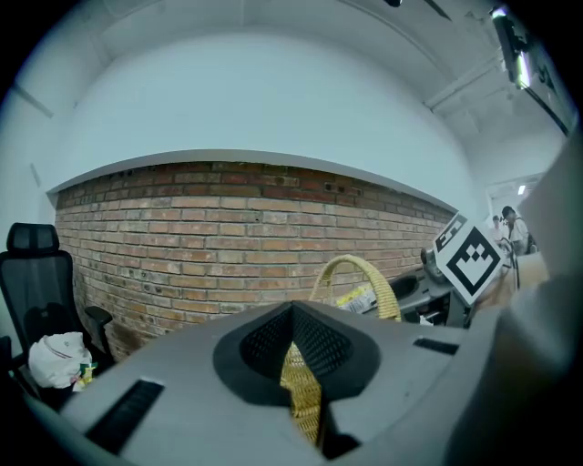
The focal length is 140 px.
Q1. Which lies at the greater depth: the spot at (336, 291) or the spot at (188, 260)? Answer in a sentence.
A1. The spot at (336, 291) is further away.

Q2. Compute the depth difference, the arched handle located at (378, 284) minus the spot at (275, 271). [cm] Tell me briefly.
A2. -48.1 cm, approximately.

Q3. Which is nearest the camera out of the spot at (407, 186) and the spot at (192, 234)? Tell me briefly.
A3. The spot at (192, 234), it seems.

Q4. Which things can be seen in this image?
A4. A gripper, a woven yellow handle, a brick wall, a black office chair with a white bag on it, a black-and-white square marker, and people in the background.

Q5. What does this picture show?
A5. A wide-angle view from a gripper shows its dark ridged jaws at a woven yellow handle, with a brick wall, an office chair and a black-and-white marker in the room beyond.

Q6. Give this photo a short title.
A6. Gripper at a woven handle

